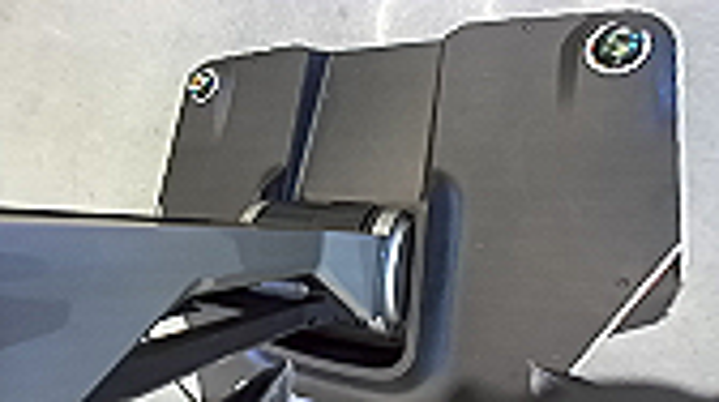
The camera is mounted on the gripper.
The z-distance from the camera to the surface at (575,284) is 35.5 centimeters.
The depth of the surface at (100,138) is 103.4 centimeters.
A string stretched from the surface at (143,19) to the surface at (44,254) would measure 116.7 centimeters.
